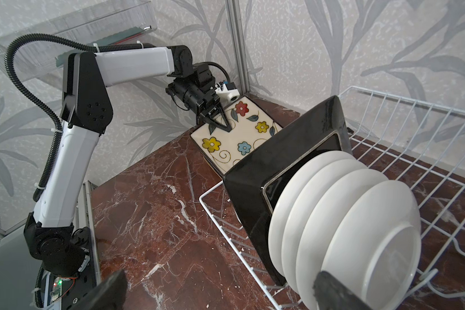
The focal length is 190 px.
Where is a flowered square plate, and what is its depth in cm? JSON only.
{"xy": [225, 147], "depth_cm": 50.6}
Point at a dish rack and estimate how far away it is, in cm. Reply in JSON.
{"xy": [383, 136], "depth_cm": 49.2}
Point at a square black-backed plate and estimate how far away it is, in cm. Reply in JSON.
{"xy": [255, 181], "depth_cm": 23.8}
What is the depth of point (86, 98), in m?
0.343
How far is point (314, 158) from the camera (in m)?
0.254
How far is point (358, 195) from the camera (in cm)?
21.3
